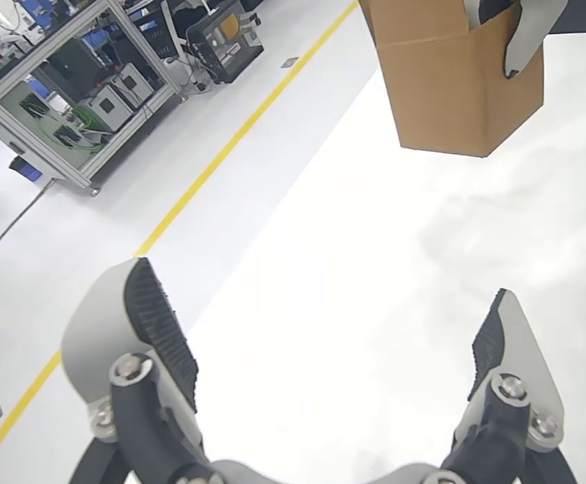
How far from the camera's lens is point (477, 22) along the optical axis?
0.213 meters

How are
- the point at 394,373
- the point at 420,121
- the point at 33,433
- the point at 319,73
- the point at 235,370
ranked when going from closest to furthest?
the point at 420,121 < the point at 394,373 < the point at 235,370 < the point at 33,433 < the point at 319,73

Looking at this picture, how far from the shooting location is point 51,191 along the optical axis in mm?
3310

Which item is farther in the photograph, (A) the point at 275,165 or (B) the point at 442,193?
(A) the point at 275,165

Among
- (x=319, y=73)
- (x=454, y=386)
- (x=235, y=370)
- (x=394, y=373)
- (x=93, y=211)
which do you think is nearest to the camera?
(x=454, y=386)

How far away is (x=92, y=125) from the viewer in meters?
2.741

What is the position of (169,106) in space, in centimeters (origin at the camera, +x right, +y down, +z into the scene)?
(-110.6, -120.7, 316.2)

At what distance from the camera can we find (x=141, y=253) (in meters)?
1.934

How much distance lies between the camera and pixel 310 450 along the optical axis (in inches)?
12.55

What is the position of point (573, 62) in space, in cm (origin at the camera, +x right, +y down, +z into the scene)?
(41.2, -26.9, 45.8)

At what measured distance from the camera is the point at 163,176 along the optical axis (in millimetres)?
2379

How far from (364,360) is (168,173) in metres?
2.293

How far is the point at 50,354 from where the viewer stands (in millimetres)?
1791

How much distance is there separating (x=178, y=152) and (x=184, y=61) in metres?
0.944

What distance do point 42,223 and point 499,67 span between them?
139.03 inches

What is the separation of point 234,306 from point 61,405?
1.594m

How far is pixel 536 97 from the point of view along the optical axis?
0.799 feet

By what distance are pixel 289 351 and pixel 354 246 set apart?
0.164 meters

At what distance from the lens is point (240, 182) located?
1905mm

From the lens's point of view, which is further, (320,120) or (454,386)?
(320,120)

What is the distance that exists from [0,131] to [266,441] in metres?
3.078

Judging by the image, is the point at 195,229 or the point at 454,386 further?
the point at 195,229

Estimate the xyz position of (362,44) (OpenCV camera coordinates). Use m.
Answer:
(0.455, -1.294, 2.241)
